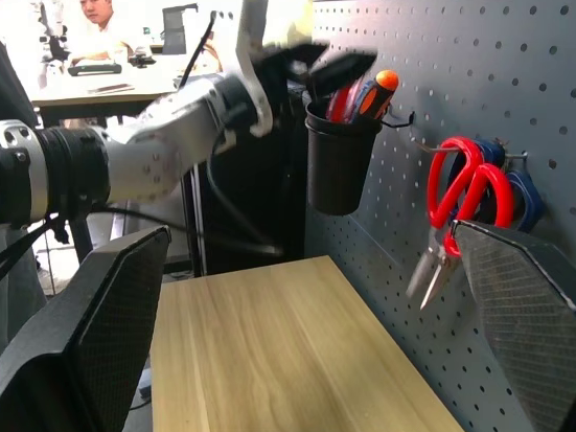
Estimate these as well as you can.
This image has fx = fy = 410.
From the camera's point of view, which is nearer: the spot at pixel (566, 83) or the spot at pixel (391, 150)?

spot at pixel (566, 83)

From the camera's point of view, which is nearer: the spot at pixel (255, 5) or the spot at pixel (417, 409)?

spot at pixel (255, 5)

From the camera's point of view, which is nearer: the spot at pixel (549, 213) or the spot at pixel (106, 93)?

spot at pixel (549, 213)

What distance is the spot at pixel (61, 138) from the camera at in centimeters? Just the number.

26.3

Taking depth into account, what's the distance between the spot at pixel (255, 5) and the spot at pixel (391, 150) in centimeters? Just the number.

23.5

